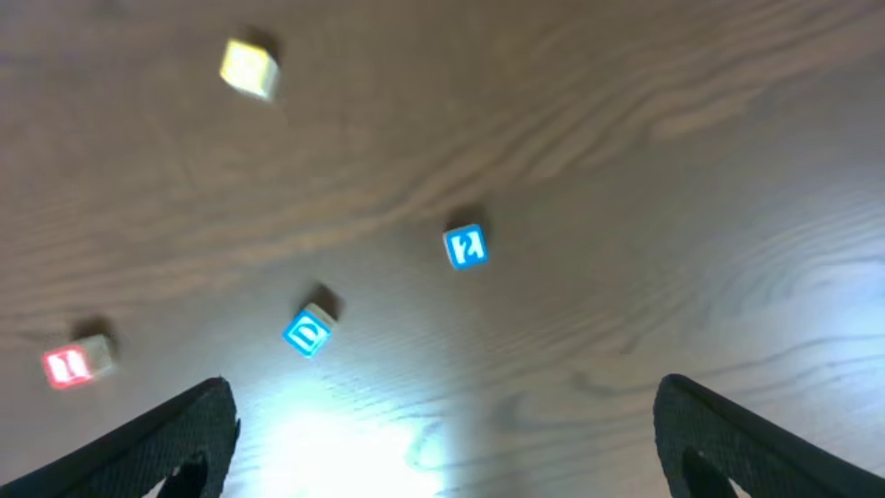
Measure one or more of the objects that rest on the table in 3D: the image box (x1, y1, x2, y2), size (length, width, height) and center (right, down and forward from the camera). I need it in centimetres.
1. yellow cube: [220, 40, 278, 100]; [3.6, 3.6, 3.0]; [-15.5, -14.3, 36.1] cm

